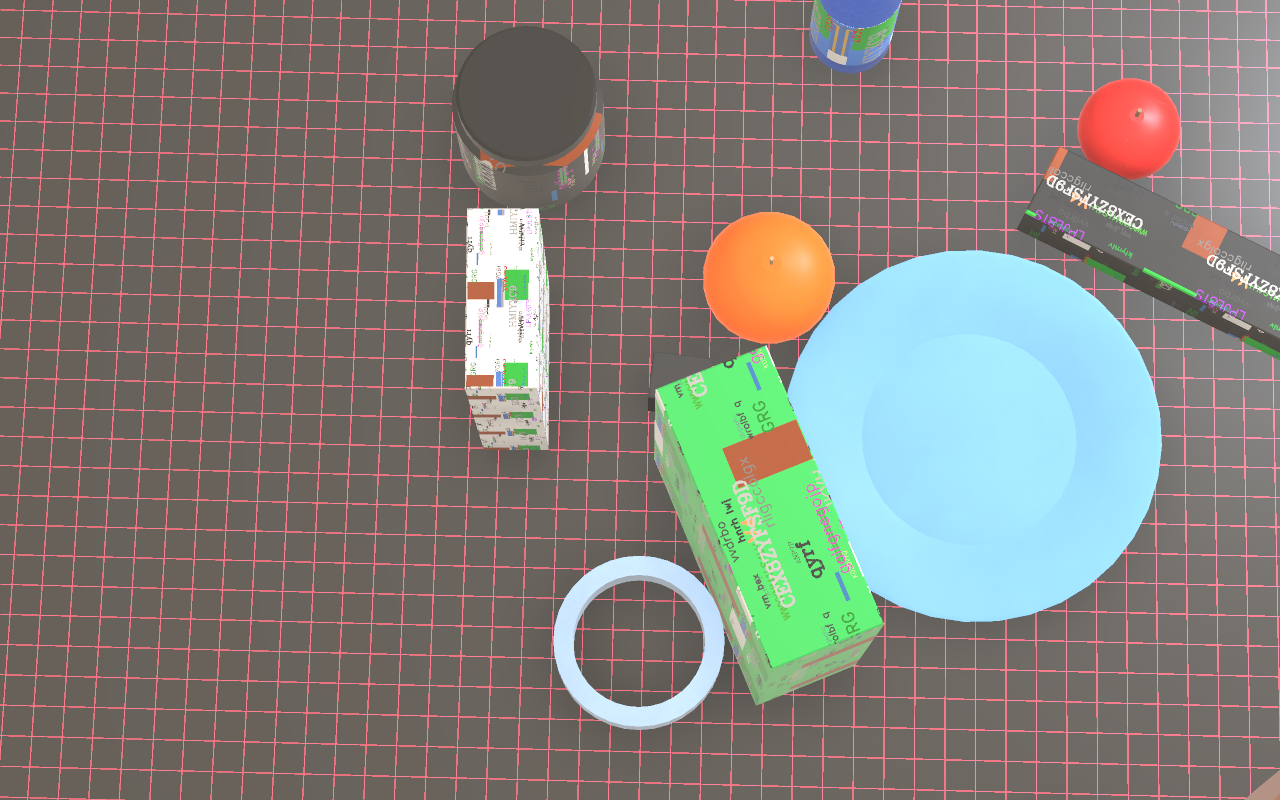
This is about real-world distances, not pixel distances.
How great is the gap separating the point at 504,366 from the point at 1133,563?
0.411 m

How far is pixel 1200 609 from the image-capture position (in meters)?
1.633

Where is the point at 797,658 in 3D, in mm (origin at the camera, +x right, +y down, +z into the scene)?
(80, 132, 1424)

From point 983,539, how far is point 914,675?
89mm

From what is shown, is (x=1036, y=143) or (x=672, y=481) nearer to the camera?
(x=672, y=481)

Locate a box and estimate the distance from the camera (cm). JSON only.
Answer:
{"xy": [762, 525], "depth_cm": 143.8}

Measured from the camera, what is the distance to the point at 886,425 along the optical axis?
1.651m

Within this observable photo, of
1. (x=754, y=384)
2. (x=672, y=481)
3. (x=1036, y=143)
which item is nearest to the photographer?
(x=754, y=384)

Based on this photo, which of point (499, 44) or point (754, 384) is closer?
point (754, 384)

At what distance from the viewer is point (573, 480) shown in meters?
1.649

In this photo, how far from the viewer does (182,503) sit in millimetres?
1647

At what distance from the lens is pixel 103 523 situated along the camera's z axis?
1644 millimetres

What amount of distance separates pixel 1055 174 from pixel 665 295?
241 mm

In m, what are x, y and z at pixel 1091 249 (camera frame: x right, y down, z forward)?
(0.265, -0.088, 1.643)

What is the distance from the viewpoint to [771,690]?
1.557m

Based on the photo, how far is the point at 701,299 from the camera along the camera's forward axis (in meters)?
1.671

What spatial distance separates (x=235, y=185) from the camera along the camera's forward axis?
66.34 inches

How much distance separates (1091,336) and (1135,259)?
2.06 inches
